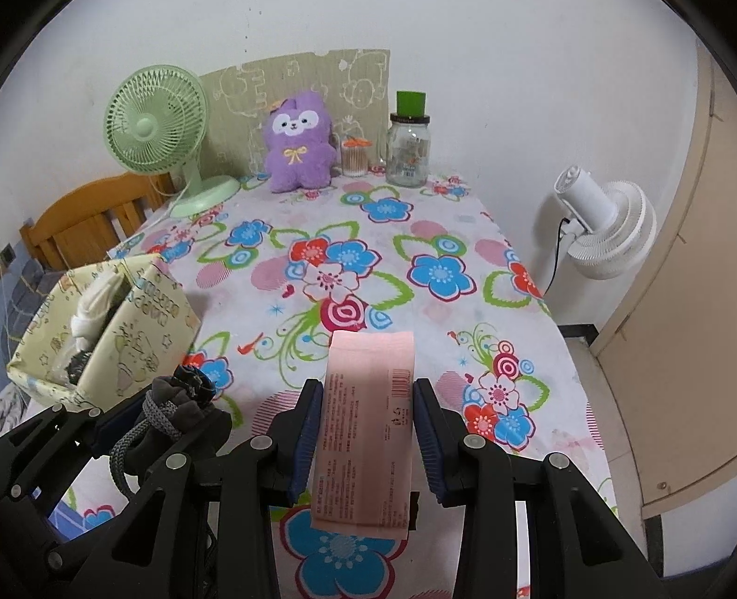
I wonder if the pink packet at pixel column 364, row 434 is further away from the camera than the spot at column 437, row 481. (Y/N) Y
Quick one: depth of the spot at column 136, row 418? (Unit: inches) 3.6 inches, roughly.
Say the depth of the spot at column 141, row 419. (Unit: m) The camera is 0.087 metres from the spot at column 141, row 419.
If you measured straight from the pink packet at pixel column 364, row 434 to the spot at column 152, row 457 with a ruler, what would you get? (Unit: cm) Straight line: 9.0 centimetres.
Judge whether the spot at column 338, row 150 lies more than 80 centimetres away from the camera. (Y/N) N
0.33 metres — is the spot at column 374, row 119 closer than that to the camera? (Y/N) N
